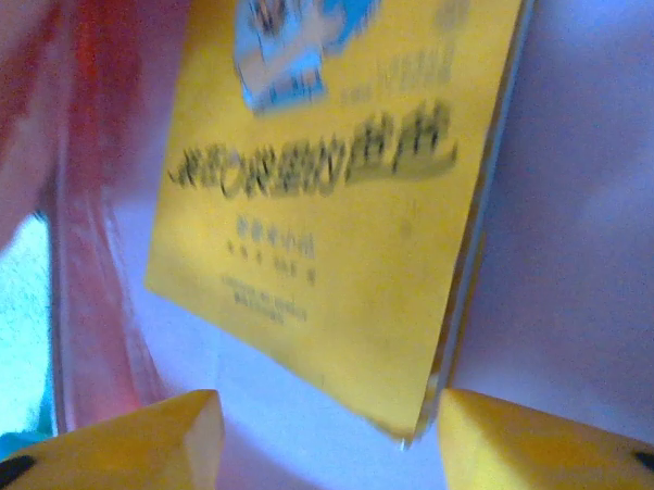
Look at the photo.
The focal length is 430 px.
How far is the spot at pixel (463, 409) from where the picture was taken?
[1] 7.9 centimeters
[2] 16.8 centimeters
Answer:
1
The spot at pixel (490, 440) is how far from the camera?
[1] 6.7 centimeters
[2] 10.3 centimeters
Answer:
1
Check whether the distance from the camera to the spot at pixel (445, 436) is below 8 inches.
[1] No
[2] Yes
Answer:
2
